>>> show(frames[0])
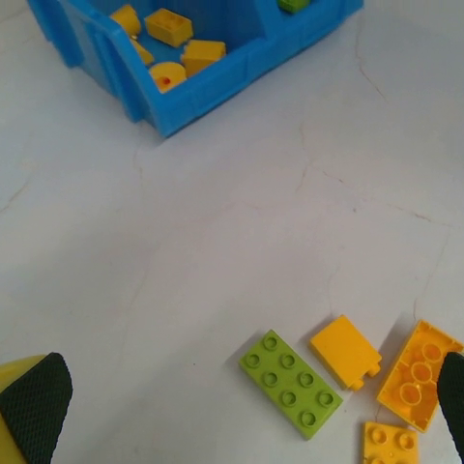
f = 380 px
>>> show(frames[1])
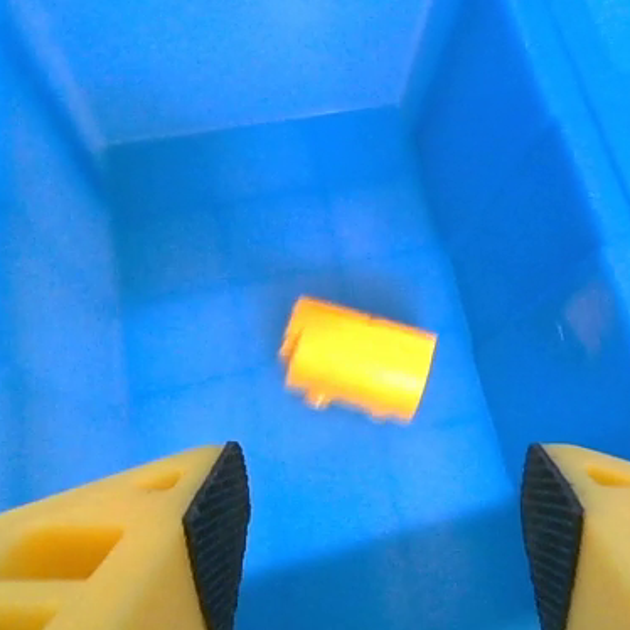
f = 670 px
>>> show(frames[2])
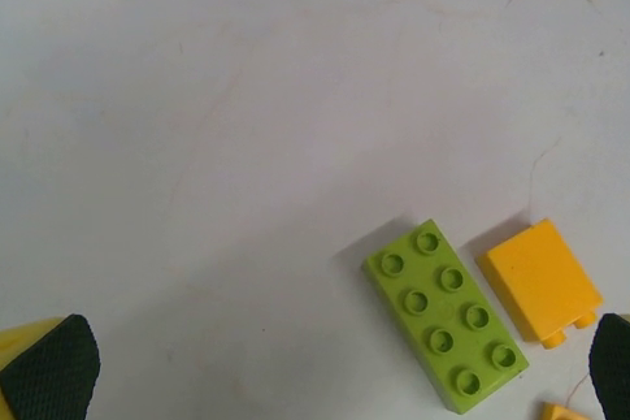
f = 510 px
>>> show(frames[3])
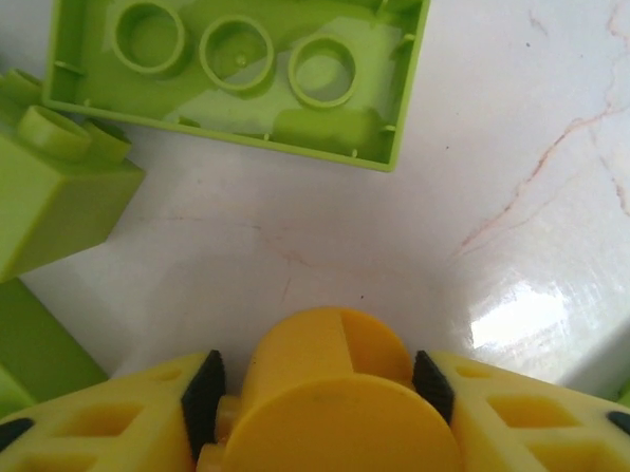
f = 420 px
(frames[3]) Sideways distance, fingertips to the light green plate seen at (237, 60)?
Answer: Just about 1.6 cm to the left.
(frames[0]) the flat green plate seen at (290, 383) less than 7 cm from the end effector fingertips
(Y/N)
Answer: N
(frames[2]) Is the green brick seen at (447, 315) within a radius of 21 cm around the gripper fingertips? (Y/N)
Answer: Y
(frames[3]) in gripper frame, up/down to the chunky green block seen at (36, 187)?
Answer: 5.0 cm up relative to the gripper axis.
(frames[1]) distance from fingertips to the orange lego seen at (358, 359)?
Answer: It's 12.2 cm.
